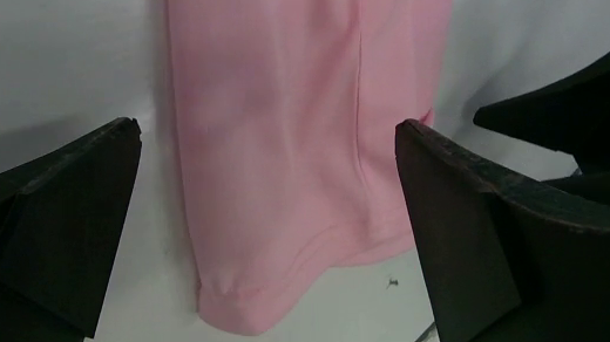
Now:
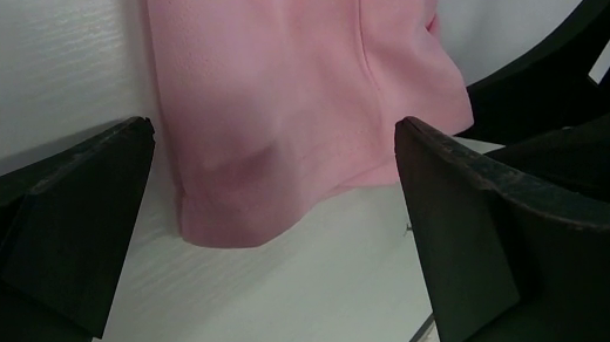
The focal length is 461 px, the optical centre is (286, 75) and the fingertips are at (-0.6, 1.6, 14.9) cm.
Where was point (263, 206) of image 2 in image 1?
[262, 305]
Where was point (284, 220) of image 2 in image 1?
[280, 312]
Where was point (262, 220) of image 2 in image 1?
[261, 317]
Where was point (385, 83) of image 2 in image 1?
[375, 182]
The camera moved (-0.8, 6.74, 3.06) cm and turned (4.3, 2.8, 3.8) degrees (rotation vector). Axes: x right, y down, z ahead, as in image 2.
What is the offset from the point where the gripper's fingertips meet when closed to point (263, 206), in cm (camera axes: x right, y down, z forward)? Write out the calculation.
Same point in image 1: (262, 305)
Lens distortion: small
Without the rotation = (262, 305) rotated by (-4.3, -2.8, -3.8) degrees = (255, 353)
Disparity in y = 353 - 206 = 147 px
Pixels from centre = 353 - 75 = 278 px
Depth = (focal length * move down - pixels from centre * move ahead) / disparity = (461 * 6.74 - 278 * 3.06) / 147 = (3107.14 - 850.68) / 147 = 2256.46 / 147 = 15.4 cm
Right of the camera = (x - centre x) * depth / focal length = (263 - 286) * 15.4 / 461 = -0.8 cm
Down from the camera = (y - centre y) * depth / focal length = (206 - 75) * 15.4 / 461 = 4.4 cm
From the fingertips = (right, down, depth) - fingertips = (-0.8, 4.4, 15.4) - (-0.6, 1.6, 14.9) = (-0.2, 2.8, 0.5) cm
Between the fingers? no
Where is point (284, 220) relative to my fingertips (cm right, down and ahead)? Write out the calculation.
Same point in image 1: (280, 312)
Lens distortion: small
Without the rotation = (280, 312) rotated by (-4.3, -2.8, -3.8) degrees = (274, 358)
Disparity in y = 358 - 220 = 138 px
Pixels from centre = 358 - 75 = 283 px
Depth = (focal length * move down - pixels from centre * move ahead) / disparity = (461 * 6.74 - 283 * 3.06) / 138 = (3107.14 - 865.98) / 138 = 2241.16 / 138 = 16.2 cm
Right of the camera = (x - centre x) * depth / focal length = (284 - 286) * 16.2 / 461 = -0.1 cm
Down from the camera = (y - centre y) * depth / focal length = (220 - 75) * 16.2 / 461 = 5.1 cm
From the fingertips = (right, down, depth) - fingertips = (-0.1, 5.1, 16.2) - (-0.6, 1.6, 14.9) = (0.5, 3.5, 1.3) cm
Between the fingers? no
